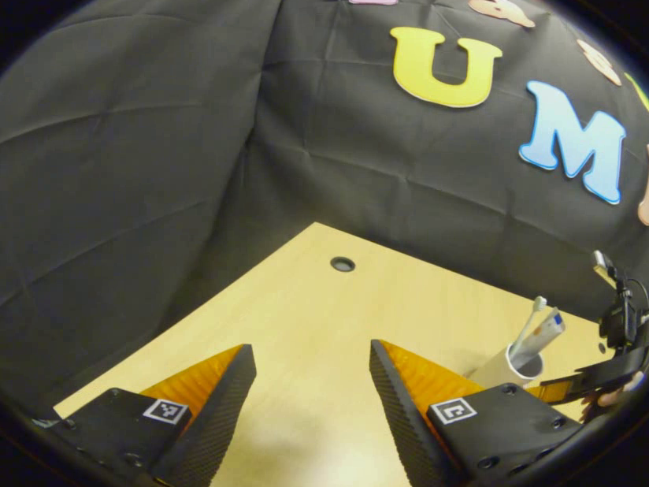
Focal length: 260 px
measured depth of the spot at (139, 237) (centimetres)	61
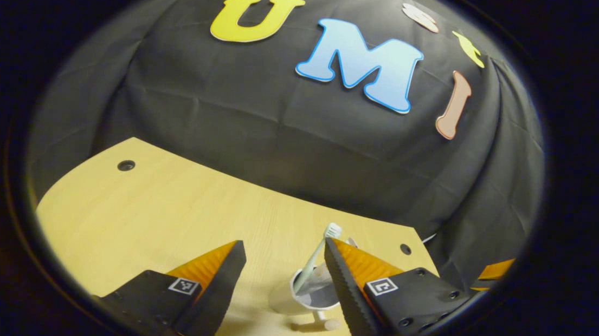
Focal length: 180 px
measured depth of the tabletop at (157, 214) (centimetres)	28
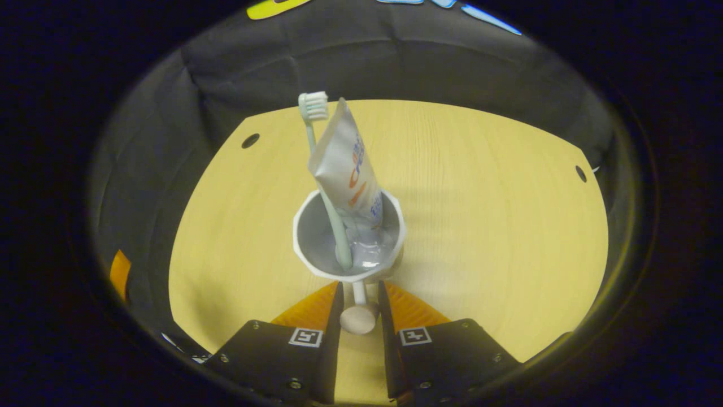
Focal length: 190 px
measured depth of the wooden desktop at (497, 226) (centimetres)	19
